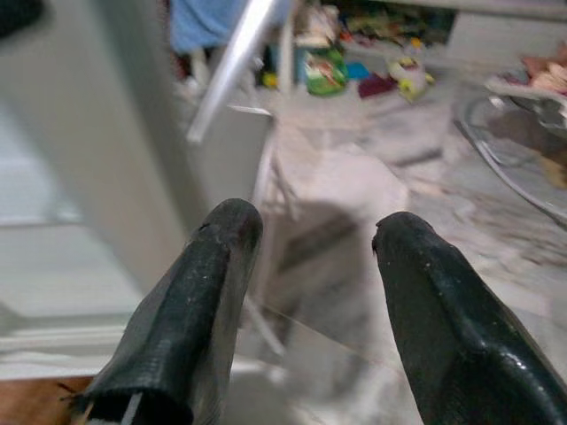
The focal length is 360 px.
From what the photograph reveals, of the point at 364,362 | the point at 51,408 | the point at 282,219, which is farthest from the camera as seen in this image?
the point at 282,219

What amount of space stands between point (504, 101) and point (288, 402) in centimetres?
106.2

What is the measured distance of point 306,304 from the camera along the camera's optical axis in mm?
867

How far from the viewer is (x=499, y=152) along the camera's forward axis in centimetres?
119.6

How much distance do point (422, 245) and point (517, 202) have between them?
1.175m

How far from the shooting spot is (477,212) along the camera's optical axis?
1027mm

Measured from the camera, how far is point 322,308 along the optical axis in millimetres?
861

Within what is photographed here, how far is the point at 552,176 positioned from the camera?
1.117 metres

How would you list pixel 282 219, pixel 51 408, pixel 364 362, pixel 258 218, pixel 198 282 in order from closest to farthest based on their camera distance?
1. pixel 198 282
2. pixel 258 218
3. pixel 51 408
4. pixel 364 362
5. pixel 282 219

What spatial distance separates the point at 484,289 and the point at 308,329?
811mm

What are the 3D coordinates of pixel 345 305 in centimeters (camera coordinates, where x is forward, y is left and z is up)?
(86.6, -14.7, -23.1)

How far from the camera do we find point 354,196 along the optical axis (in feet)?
3.525

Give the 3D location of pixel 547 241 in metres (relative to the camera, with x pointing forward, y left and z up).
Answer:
(0.962, -0.708, -0.087)

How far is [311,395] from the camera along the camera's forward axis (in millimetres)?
740

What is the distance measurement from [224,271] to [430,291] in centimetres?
3.9

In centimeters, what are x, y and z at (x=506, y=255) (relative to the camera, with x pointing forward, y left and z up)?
(93.4, -57.9, -12.1)

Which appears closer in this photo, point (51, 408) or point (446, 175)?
point (51, 408)

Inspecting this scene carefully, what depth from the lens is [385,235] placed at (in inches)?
3.77

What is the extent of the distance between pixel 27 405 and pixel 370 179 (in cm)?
96.2

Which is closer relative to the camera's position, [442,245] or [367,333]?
[442,245]

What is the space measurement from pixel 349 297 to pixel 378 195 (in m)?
0.349

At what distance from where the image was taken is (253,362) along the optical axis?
30.80 inches

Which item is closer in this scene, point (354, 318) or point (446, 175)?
point (354, 318)
